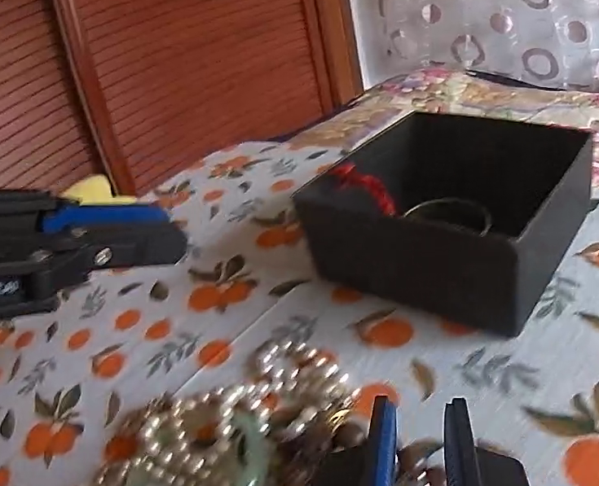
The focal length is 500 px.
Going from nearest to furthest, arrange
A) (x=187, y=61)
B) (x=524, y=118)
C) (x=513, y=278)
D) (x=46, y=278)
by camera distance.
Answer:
(x=46, y=278) < (x=513, y=278) < (x=187, y=61) < (x=524, y=118)

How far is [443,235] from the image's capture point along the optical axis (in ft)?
0.686

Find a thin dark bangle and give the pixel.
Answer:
[446,214]

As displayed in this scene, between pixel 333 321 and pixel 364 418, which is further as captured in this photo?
pixel 333 321

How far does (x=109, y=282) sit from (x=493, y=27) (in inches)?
80.45

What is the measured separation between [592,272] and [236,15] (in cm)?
112.2

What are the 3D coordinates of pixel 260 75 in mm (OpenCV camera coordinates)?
(-115, -430, 1251)

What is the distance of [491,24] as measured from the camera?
1.903 meters

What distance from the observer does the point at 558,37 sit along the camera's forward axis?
5.717ft

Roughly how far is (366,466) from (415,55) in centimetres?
237.2

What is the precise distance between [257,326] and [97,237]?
4.68 inches

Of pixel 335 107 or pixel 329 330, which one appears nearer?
pixel 329 330

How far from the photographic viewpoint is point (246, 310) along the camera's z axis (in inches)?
11.53

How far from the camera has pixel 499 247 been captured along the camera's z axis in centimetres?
19.1

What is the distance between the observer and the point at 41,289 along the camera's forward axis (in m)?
0.152

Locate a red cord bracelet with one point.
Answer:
(369, 186)

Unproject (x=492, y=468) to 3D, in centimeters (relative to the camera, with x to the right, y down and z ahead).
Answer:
(3.5, 4.2, 8.2)

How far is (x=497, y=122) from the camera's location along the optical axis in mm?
293

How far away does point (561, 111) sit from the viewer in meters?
1.143
